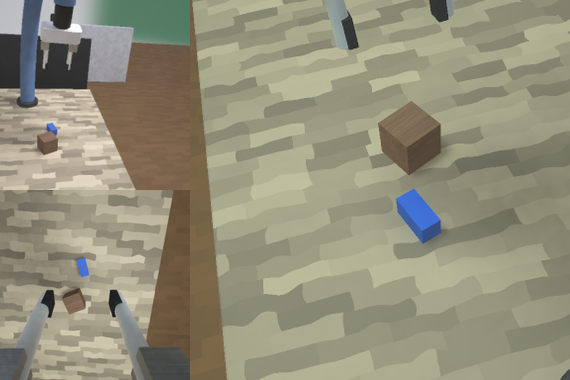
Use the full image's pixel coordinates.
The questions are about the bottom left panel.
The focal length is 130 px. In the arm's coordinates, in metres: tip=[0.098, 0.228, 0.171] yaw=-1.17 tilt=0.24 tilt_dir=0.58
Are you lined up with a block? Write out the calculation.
Block: pixel (82, 267)
Spot straight below the gripper: (85, 269)
Offset right in the picture ≈ -0.007 m
Offset up in the picture ≈ 0.005 m
Picture right, in the arm's axes = (cos(yaw), sin(yaw)) = (cos(-1.17), sin(-1.17)) = (0.390, -0.921)
Picture up, in the arm's axes = (-sin(yaw), cos(yaw)) = (0.921, 0.390)
Move = offset right × picture right + offset up × picture up = -0.007 × (0.390, -0.921) + 0.005 × (0.921, 0.390) = (0.002, 0.008) m
Target = tip + move = (0.098, 0.228) + (0.002, 0.008) = (0.100, 0.236) m
Length of the move = √(0.002² + 0.008²) = 0.008 m
Lined up (within 0.02 m)? 0.008 < 0.02, so yes
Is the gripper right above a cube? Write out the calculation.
Cube: pixel (74, 301)
Spot straight below the gripper: (85, 269)
Offset right in the picture ≈ -0.029 m
Offset up in the picture ≈ -0.084 m
Picture right, in the arm's axes = (cos(yaw), sin(yaw)) = (cos(-1.17), sin(-1.17)) = (0.390, -0.921)
Picture up, in the arm's axes = (-sin(yaw), cos(yaw)) = (0.921, 0.390)
Move = offset right × picture right + offset up × picture up = -0.029 × (0.390, -0.921) + (-0.084) × (0.921, 0.390) = (-0.089, -0.006) m
Target = tip + move = (0.098, 0.228) + (-0.089, -0.006) = (0.009, 0.222) m
Length of the move = √((-0.089)² + (-0.006)²) = 0.089 m
Lined up (within 0.02 m)? 0.089 ≥ 0.02, so no
